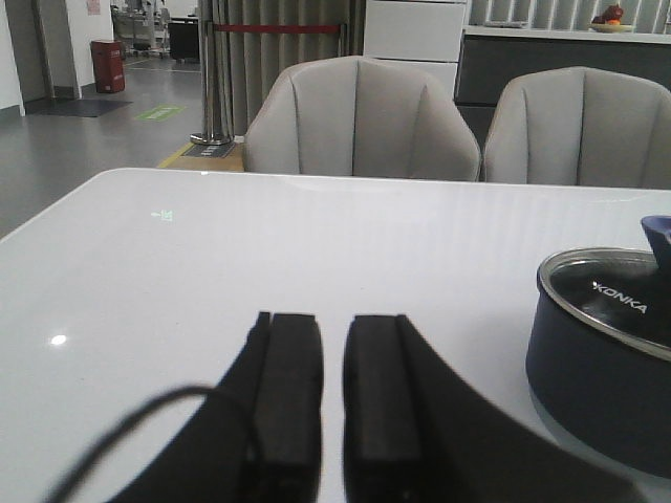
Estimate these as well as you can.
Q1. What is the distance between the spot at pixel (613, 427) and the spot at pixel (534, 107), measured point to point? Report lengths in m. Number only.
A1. 0.865

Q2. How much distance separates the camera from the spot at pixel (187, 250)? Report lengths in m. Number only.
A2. 0.580

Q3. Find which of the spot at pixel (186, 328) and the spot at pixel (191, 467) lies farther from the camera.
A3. spot at pixel (186, 328)

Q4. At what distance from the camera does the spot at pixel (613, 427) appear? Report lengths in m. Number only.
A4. 0.319

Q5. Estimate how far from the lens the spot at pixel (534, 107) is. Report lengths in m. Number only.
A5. 1.064

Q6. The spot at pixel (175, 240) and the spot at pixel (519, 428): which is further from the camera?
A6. spot at pixel (175, 240)

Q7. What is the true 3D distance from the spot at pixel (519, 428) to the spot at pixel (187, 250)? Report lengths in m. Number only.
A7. 0.538

